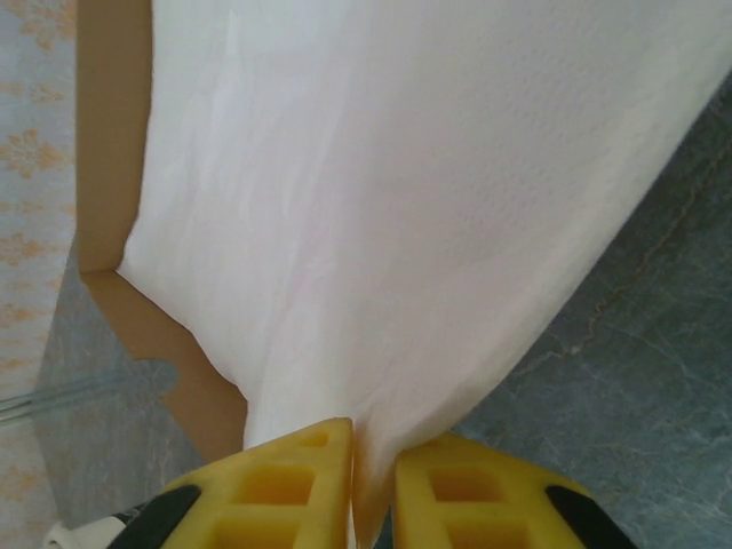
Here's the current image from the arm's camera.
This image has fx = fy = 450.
how far is the spot at pixel (572, 381) from the cardboard box located at (109, 137) in real life
Report lengths in cm. Answer in JSON.
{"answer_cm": 27}

Depth to the cardboard box located at (109, 137), please. Report lengths in cm. Answer in JSON.
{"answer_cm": 25}

How far back from the lens is the spot at pixel (55, 168)? Report lengths in cm. Answer in JSON.
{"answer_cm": 44}

What depth does the camera see the spot at pixel (572, 381) at? Report lengths in cm. Answer in JSON.
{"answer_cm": 14}

For the log: distance between the spot at pixel (602, 288) and the spot at pixel (152, 443)? Report lengths in cm. Answer in JSON.
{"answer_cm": 38}

